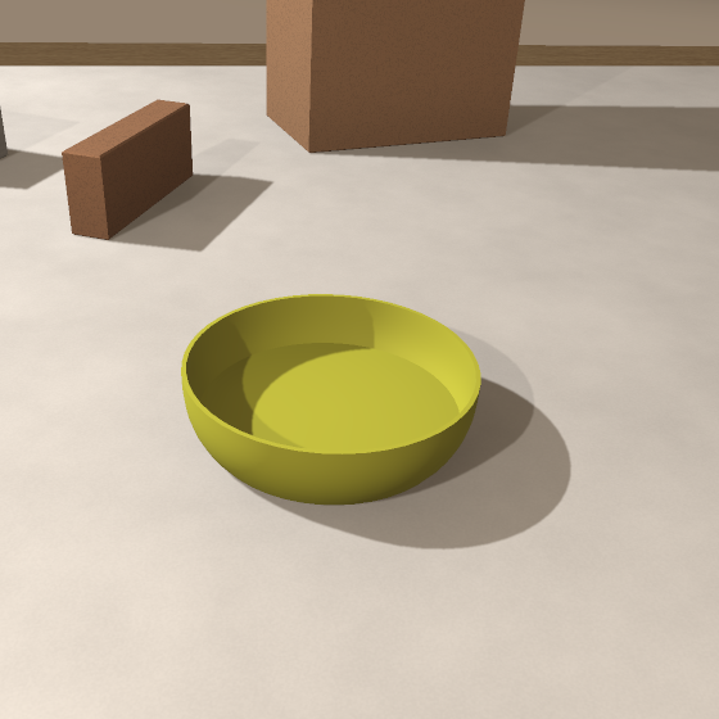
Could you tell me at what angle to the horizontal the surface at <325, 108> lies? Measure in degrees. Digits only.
90

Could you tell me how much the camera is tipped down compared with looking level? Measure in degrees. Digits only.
31

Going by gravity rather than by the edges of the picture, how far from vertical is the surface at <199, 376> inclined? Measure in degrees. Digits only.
13

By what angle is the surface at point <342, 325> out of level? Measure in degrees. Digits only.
79

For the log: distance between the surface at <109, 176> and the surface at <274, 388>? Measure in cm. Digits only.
14.9

